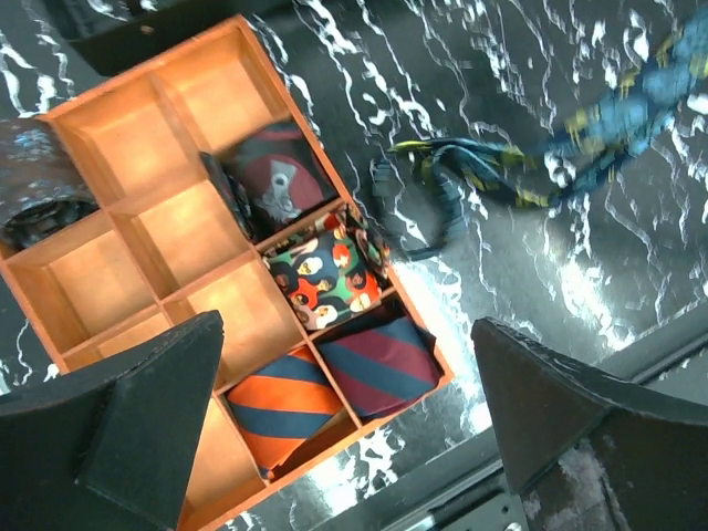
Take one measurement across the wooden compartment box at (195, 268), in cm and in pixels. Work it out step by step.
Physical span ≈ 34.2 cm
Opposite edges: (89, 91), (313, 464)
Apparent span = sqrt((313 - 89)^2 + (464 - 91)^2) = 435 px
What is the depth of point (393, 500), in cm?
39.0
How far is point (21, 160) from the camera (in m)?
0.296
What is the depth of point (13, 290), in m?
0.323
